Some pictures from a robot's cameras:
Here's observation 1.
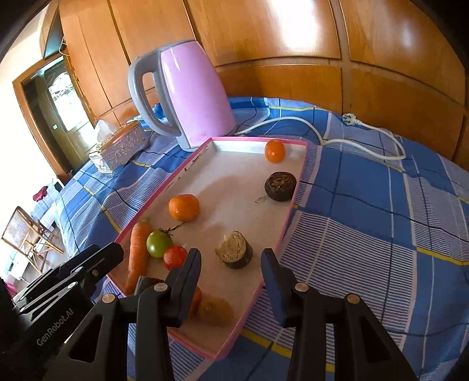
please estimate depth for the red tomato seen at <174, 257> 17.5 cm
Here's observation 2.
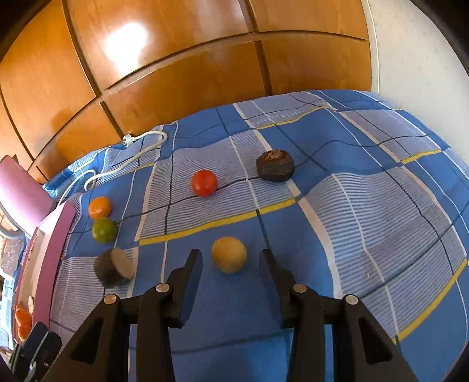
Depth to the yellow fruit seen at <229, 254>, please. 12.1 cm
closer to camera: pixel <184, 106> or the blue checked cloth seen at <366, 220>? the blue checked cloth seen at <366, 220>
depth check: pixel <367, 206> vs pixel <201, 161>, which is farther pixel <201, 161>
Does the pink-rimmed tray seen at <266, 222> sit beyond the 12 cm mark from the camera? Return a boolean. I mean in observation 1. true
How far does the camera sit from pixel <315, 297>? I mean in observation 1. 6.5 cm
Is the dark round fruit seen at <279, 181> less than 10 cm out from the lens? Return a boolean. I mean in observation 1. false
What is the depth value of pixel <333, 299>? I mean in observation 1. 6.6 cm
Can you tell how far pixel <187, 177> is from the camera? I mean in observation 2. 22.7 cm
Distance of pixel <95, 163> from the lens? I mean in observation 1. 42.8 cm
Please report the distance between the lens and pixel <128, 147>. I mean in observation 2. 34.6 cm
